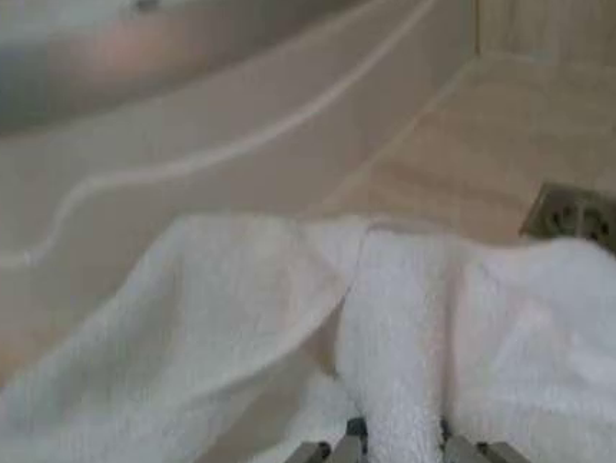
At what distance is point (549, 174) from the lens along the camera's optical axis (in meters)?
0.623

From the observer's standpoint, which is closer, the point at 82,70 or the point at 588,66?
the point at 82,70

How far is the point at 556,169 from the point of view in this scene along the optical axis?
62.8cm

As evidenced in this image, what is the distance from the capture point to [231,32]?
0.537 meters

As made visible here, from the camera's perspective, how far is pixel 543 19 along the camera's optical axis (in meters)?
0.798

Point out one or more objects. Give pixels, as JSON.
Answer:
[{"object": "towel", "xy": [404, 400]}]

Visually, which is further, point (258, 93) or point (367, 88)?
point (367, 88)

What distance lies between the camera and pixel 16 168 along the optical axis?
52.6cm

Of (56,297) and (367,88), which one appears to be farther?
(367,88)

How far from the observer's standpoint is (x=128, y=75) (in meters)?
0.515

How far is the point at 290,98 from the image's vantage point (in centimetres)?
57.5

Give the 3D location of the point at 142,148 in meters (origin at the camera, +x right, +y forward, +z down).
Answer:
(-0.175, 0.533, -0.066)

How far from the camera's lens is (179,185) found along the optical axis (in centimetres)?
54.4

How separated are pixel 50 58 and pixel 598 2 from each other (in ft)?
2.566

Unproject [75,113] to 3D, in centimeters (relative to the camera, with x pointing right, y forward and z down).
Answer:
(-23.4, 51.5, -8.8)

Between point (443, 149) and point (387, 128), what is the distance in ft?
0.299

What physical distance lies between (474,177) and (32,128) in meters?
0.533

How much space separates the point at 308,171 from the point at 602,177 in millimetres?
403
